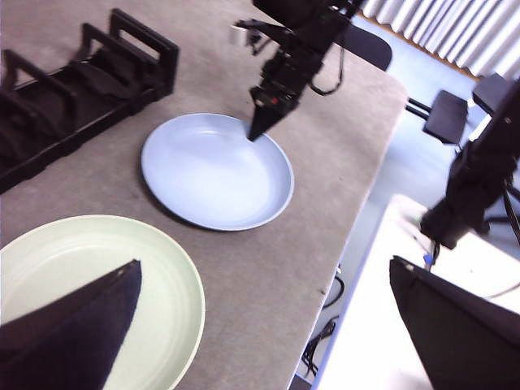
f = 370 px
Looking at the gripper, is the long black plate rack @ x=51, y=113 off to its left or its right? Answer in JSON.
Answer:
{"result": "left"}
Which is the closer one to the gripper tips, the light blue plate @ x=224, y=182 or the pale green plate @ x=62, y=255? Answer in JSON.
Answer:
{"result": "pale green plate"}
